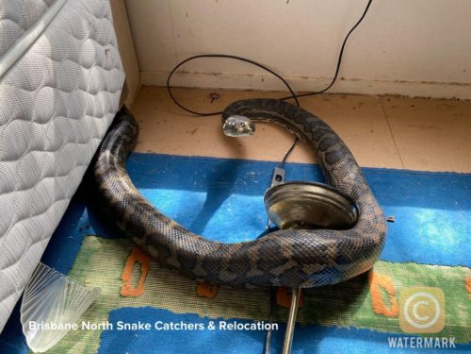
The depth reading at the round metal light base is 1.34 m.
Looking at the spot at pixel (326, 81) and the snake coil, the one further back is the spot at pixel (326, 81).
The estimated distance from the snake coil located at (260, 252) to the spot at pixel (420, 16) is 1.03 m.
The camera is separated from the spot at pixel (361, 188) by 1.51 m.
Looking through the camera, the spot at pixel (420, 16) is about 1.74 m away.
